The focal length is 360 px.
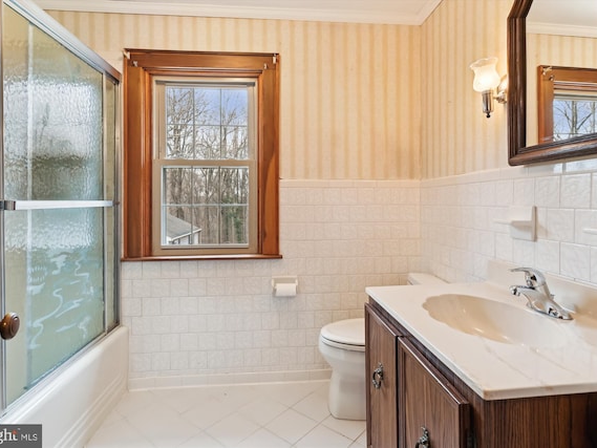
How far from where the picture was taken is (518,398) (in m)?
0.65

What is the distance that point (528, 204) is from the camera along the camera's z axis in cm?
135

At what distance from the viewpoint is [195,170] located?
234 centimetres

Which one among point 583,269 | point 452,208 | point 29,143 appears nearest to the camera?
point 583,269

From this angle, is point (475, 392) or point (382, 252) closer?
point (475, 392)

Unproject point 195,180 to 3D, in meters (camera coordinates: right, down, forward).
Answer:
(-0.66, -0.28, 2.34)

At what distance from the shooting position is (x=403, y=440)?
1.04 m

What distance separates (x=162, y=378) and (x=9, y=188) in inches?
55.7

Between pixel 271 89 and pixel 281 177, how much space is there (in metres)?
0.56

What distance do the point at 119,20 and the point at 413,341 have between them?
7.91 ft

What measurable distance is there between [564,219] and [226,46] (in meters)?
2.03

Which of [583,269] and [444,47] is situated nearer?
[583,269]

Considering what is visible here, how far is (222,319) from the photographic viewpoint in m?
2.29

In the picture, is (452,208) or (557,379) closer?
(557,379)

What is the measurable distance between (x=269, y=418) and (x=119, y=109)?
6.51 ft

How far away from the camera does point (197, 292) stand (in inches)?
89.5

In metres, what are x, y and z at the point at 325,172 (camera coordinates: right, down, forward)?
(0.18, -0.33, 2.31)

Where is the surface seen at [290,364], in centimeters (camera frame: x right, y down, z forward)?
(-5, 91, 233)

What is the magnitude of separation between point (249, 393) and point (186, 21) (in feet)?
7.55

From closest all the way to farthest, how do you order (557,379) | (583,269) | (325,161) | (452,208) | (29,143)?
(557,379)
(583,269)
(29,143)
(452,208)
(325,161)

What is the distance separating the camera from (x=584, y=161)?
3.61 feet

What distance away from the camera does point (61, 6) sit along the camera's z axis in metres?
2.17

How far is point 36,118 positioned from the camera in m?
1.56
